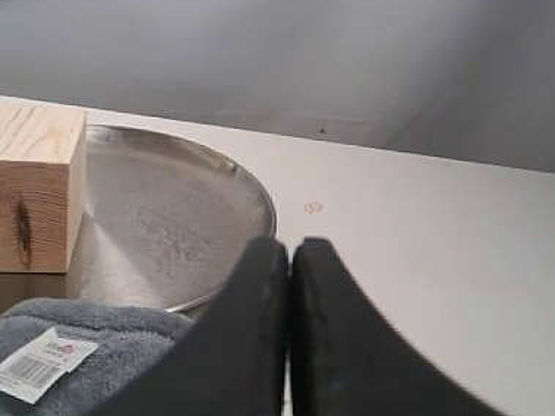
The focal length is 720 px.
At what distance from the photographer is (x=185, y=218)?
1.810 ft

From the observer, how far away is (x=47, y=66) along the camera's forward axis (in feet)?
3.329

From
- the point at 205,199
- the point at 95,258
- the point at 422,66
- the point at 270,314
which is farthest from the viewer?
the point at 422,66

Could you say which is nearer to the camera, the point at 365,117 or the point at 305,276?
the point at 305,276

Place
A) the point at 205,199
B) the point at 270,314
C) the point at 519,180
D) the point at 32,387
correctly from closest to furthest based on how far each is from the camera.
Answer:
1. the point at 270,314
2. the point at 32,387
3. the point at 205,199
4. the point at 519,180

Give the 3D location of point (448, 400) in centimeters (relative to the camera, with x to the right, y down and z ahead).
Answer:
(1.6, 1.8, 7.1)

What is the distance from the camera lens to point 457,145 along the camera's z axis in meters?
1.066

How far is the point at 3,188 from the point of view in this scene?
439 millimetres

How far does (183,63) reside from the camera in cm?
100.9

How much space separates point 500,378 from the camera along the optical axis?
1.502ft

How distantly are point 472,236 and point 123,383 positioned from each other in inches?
13.81

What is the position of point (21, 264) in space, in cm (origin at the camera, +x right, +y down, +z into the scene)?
(-16.2, 3.5, 46.7)

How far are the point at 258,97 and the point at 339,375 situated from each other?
38.31 inches

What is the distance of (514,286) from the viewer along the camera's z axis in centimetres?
54.8

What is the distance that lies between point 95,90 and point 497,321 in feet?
2.337

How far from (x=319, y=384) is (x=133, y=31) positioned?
3.180 ft

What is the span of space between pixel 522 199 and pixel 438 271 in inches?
6.76

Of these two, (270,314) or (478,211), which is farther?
(478,211)

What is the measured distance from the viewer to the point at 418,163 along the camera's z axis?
2.329 feet

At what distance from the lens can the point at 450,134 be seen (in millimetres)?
1056

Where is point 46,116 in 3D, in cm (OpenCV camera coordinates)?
(-15.8, -6.3, 49.1)

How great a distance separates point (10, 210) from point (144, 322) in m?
0.139

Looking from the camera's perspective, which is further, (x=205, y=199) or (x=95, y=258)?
(x=205, y=199)
